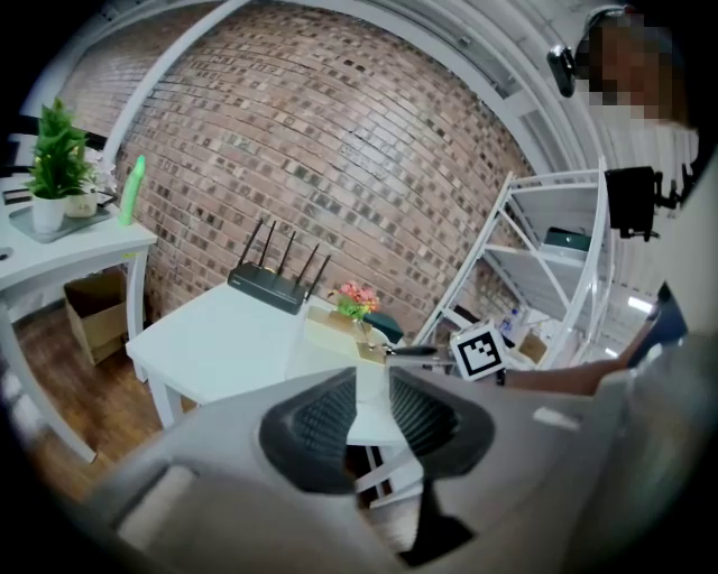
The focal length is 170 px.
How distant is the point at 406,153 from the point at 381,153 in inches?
4.81

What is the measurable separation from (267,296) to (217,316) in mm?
172

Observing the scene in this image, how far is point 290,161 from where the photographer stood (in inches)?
22.78

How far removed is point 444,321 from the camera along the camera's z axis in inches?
37.40

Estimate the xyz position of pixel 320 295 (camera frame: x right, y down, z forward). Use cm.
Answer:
(-19.4, 4.7, 76.7)

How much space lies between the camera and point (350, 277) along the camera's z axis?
77.2 cm

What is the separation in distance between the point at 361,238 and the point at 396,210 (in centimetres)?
20.8

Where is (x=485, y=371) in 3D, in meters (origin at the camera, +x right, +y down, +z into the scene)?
(0.168, 0.118, 0.187)

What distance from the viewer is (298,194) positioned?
628mm

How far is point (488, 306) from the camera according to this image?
1.011 meters

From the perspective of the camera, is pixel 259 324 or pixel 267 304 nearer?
pixel 259 324

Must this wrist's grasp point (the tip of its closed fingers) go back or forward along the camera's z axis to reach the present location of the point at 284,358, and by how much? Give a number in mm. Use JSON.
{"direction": "forward", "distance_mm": 225}

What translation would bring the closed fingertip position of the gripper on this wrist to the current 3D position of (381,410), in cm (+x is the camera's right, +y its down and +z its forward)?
(3.7, 23.4, 22.3)

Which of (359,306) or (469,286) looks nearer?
(359,306)

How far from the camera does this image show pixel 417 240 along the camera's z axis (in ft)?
2.579

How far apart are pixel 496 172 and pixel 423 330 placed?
1.065 m

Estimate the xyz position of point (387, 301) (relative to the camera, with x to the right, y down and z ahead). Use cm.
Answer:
(12.8, 7.9, 84.5)

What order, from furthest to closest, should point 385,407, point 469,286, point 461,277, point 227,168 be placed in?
point 469,286 > point 461,277 > point 227,168 > point 385,407

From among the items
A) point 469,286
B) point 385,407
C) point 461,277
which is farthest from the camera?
point 469,286

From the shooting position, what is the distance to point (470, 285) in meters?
0.921

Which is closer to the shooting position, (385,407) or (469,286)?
(385,407)

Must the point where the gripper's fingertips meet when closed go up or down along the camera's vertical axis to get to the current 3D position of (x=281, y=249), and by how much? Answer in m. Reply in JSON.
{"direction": "up", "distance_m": 0.208}

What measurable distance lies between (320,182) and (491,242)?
100.8 centimetres

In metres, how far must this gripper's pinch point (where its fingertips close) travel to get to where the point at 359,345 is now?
0.212

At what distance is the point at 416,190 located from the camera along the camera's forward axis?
0.716m

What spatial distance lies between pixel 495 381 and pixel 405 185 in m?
0.791

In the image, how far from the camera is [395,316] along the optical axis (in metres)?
0.879
